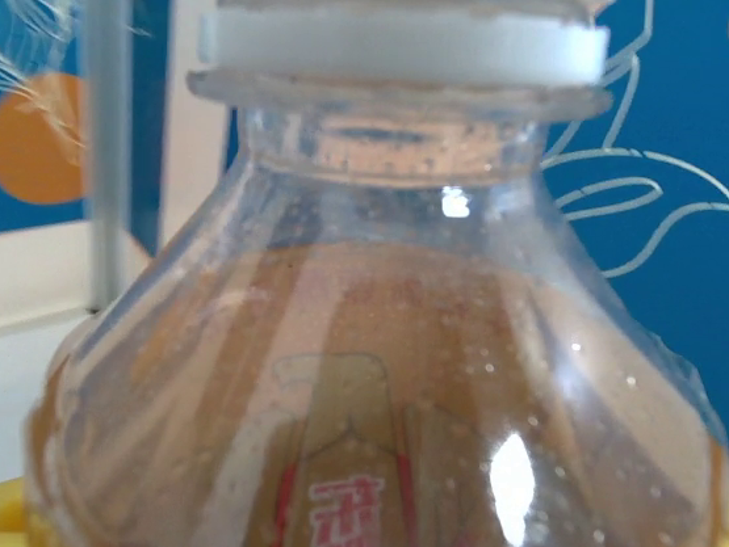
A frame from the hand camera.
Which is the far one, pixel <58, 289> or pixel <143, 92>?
pixel <58, 289>
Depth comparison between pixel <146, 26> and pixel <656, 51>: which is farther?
pixel <146, 26>
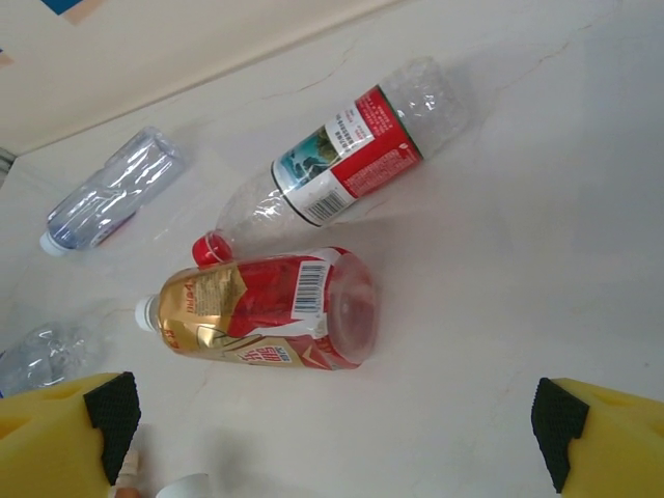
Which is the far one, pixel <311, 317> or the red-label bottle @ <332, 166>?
the red-label bottle @ <332, 166>
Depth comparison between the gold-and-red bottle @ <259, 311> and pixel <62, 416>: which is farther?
the gold-and-red bottle @ <259, 311>
